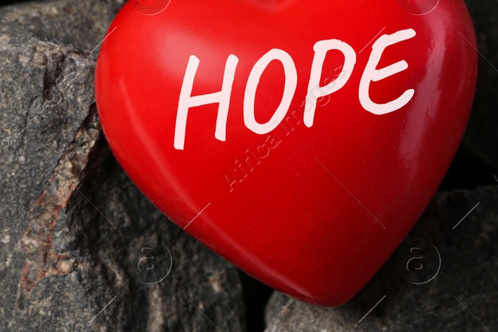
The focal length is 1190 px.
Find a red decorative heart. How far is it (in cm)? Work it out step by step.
Pixel: (261, 115)
Endpoints: (116, 157), (474, 54)
Size in the image = sqrt((474 - 116)^2 + (157 - 54)^2) = 373 px
Actual size: about 5.9 cm
Distance from the camera = focal length * actual size / size in the image = 1190 * 5.9 / 373 = 18.8 cm
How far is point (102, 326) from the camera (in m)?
0.202
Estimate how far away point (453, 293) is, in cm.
20.9
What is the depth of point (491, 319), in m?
0.210
